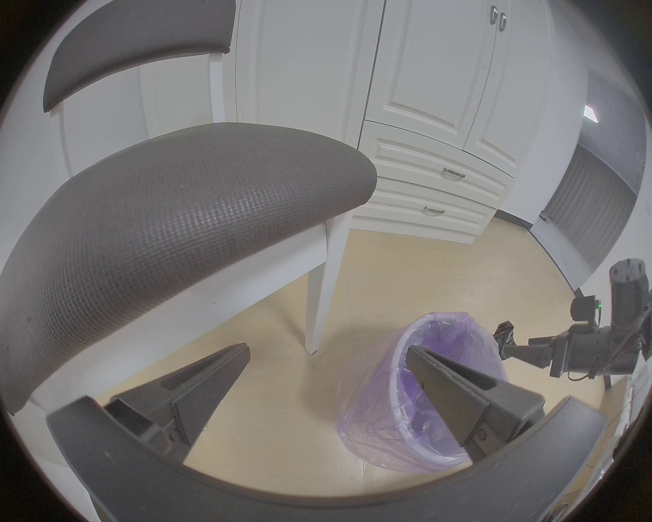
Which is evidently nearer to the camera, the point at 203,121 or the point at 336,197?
the point at 336,197

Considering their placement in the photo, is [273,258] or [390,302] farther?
[390,302]

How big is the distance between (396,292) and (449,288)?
254mm

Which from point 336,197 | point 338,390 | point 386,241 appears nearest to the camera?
point 336,197

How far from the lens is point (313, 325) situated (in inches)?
10.72

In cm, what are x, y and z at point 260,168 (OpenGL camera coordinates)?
(-3.1, 4.5, -7.5)

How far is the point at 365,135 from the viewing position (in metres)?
0.486

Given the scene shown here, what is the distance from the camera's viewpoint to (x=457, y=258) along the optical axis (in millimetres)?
755

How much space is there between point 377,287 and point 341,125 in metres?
0.542

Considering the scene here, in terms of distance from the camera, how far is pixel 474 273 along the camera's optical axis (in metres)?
0.694

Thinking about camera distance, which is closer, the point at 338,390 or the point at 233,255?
the point at 233,255

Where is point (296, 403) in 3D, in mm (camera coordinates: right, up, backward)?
(-65, -319, -330)

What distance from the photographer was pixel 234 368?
80 mm

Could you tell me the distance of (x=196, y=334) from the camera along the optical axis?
9.4 centimetres

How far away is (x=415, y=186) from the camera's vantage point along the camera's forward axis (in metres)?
0.613

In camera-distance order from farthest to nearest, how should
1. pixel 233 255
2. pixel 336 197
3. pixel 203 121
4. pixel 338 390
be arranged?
pixel 203 121, pixel 338 390, pixel 336 197, pixel 233 255

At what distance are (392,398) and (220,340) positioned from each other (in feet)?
1.407

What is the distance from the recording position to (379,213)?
0.722m

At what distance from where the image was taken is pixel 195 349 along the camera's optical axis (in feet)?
1.218

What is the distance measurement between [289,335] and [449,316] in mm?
373

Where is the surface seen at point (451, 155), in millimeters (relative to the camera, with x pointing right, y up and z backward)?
(468, 395, -502)

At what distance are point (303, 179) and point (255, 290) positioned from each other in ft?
0.258

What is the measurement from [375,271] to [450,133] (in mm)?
580
